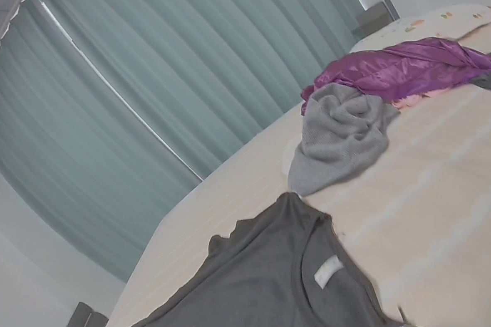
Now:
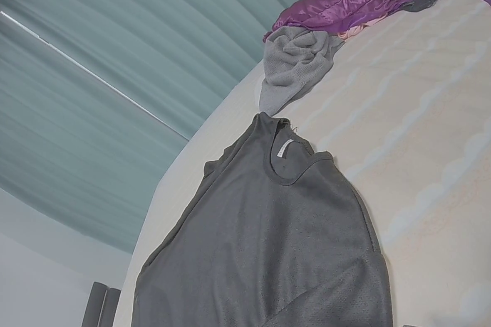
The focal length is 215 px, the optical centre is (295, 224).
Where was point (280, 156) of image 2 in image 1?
[320, 282]
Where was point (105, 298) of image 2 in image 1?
[88, 321]
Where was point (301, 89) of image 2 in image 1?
[349, 172]
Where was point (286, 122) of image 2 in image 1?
[327, 219]
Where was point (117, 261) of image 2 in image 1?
[108, 286]
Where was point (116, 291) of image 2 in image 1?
[102, 317]
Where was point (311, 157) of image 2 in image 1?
[377, 316]
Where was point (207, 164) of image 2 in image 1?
[214, 239]
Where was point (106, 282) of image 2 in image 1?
[92, 304]
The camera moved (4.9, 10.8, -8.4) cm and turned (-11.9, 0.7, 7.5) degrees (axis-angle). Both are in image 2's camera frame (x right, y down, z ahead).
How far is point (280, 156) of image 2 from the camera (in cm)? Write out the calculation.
Match in image 1: (320, 282)
Lens distortion: small
Without the rotation = (320, 282) rotated by (11.9, -0.7, -7.5) degrees = (321, 233)
Disparity in y = 233 - 156 = 77 px
Pixels from centre = 233 - 224 = 9 px
Depth = (focal length · move down - pixels from centre · move ahead) / disparity = (215 · 10.8 - 9 · (-8.4)) / 77 = (2322 - (-75.6)) / 77 = 2397.6 / 77 = 31.1 cm
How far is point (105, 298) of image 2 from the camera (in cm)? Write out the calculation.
Match in image 1: (88, 321)
Lens distortion: too large to triangulate
Depth ≈ 167.0 cm
